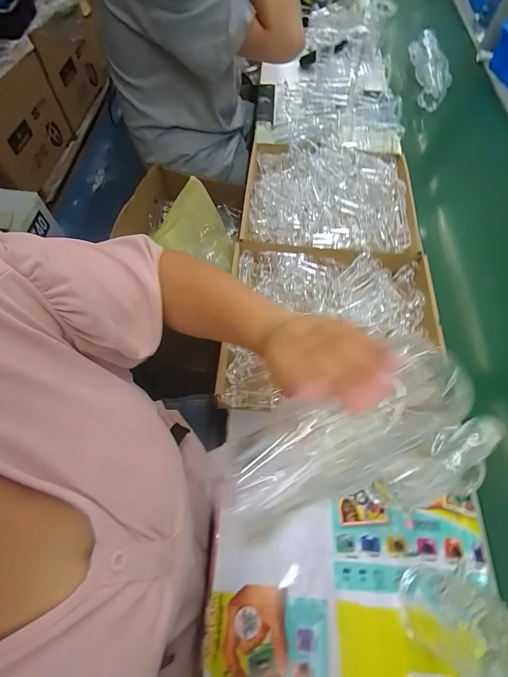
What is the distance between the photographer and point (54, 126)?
1612 mm

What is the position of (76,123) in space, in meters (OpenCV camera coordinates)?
(-0.961, -1.168, 1.810)

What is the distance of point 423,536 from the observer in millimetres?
415

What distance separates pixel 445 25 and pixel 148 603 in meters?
1.858

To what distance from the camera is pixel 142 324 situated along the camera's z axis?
355mm

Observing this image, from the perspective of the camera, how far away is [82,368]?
0.272 meters

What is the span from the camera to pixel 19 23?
146.0cm

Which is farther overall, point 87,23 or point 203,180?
point 87,23

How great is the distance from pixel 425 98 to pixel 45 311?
1017mm

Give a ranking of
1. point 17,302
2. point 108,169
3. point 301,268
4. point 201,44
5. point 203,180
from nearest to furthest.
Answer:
1. point 17,302
2. point 301,268
3. point 201,44
4. point 203,180
5. point 108,169

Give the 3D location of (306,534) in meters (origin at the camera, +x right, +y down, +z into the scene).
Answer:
(0.066, 0.245, 0.417)

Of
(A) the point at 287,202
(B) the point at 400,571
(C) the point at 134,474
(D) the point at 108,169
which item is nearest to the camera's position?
(C) the point at 134,474

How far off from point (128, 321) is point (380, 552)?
0.402 m

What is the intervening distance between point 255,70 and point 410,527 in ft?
5.104

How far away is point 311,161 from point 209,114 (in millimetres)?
373

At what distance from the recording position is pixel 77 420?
0.840ft

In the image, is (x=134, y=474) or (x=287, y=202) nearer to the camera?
(x=134, y=474)

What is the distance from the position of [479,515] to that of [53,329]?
53.2cm

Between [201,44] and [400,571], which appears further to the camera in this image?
[201,44]

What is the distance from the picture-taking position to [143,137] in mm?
889

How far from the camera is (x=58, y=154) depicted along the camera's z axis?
5.392 ft

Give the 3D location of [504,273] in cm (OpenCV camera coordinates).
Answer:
(97.8, -25.5, 130.2)

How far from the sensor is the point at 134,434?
0.304m
